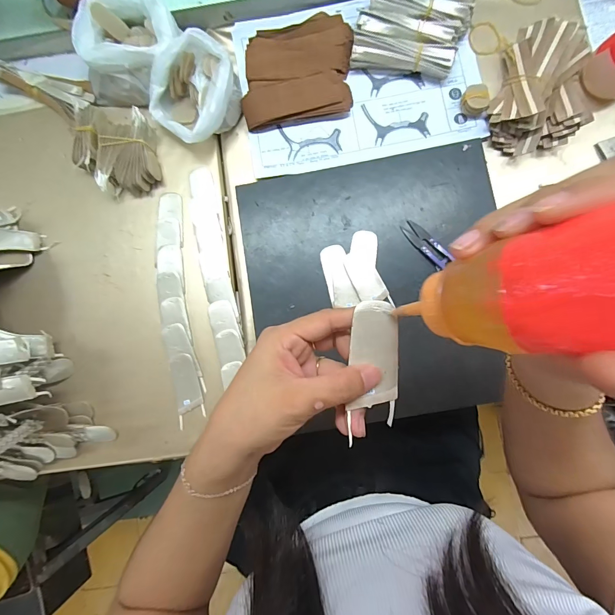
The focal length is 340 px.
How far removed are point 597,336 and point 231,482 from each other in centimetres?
22.4

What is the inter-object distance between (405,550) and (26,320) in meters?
0.493

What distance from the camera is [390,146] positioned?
0.432 metres

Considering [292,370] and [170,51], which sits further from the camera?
[170,51]

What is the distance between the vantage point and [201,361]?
16.25 inches

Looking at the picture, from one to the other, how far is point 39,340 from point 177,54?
37.5cm

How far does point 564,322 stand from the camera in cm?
11.1

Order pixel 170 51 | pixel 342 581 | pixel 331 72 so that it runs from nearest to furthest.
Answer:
pixel 342 581
pixel 170 51
pixel 331 72

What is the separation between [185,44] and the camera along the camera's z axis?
1.304 ft

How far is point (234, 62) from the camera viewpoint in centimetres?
45.1

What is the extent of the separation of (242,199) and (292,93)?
143 mm

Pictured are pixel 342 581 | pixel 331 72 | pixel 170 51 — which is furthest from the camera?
pixel 331 72

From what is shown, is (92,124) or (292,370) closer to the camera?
(292,370)

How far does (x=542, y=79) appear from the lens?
15.64 inches

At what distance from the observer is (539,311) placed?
0.116 metres

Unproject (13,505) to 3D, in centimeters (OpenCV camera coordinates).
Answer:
(-50.5, 34.0, 58.6)

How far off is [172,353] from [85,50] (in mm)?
367

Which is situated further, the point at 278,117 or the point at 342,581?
the point at 278,117

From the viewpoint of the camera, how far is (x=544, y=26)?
39.6 centimetres

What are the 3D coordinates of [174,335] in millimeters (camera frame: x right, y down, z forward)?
(-161, 34, 414)

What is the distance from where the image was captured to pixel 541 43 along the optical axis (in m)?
0.398

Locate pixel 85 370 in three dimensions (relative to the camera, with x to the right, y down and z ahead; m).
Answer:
(-0.272, 0.078, 0.418)

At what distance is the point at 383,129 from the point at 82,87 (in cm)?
39.5
